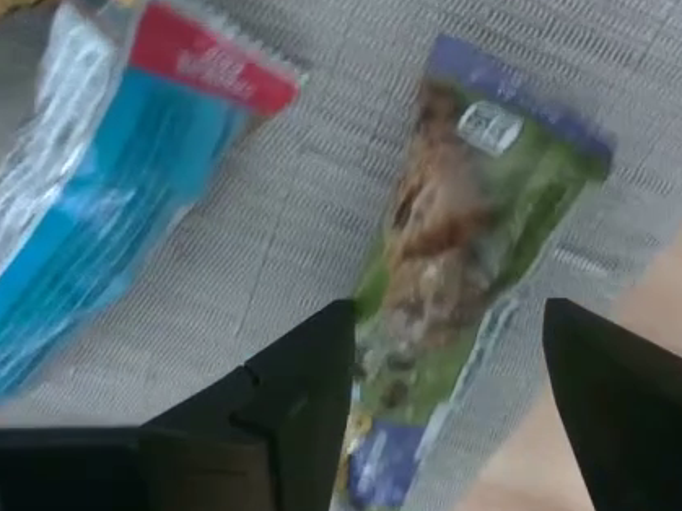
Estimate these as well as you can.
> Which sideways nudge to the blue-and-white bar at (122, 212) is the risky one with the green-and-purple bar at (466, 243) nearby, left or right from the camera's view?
right
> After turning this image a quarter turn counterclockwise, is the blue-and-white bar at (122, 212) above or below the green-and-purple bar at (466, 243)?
below
